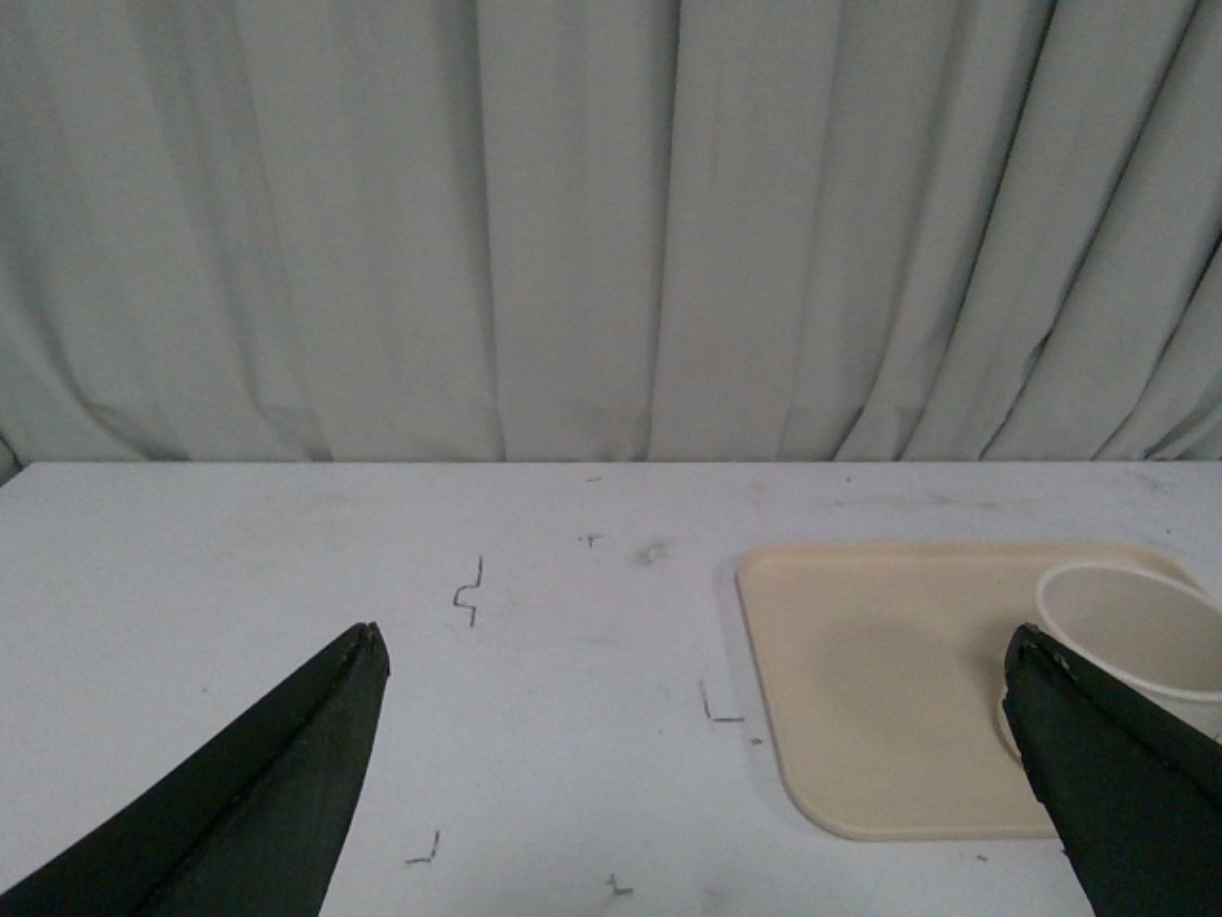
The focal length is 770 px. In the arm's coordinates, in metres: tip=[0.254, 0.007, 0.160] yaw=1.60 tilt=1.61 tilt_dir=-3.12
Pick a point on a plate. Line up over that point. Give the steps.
Plate: pixel (869, 661)
Spot straight below the gripper: below the picture
Gap right in the picture ≈ 0.154 m
Gap up in the picture ≈ 0.261 m
Picture right, in the arm's axes = (cos(yaw), sin(yaw)) = (cos(1.60), sin(1.60)) = (-0.029, 1.000)
Picture up, in the arm's axes = (-sin(yaw), cos(yaw)) = (-1.000, -0.029)
Move = gap right · picture right + gap up · picture up = 0.154 · (-0.029, 1.000) + 0.261 · (-1.000, -0.029) = (-0.265, 0.146) m
New position = tip + move = (0.254, 0.007) + (-0.265, 0.146) = (-0.011, 0.153) m
Length of the move = √((-0.265)² + 0.146²) = 0.303 m
Already lined up (within 0.02 m)? 0.303 ≥ 0.02, so no
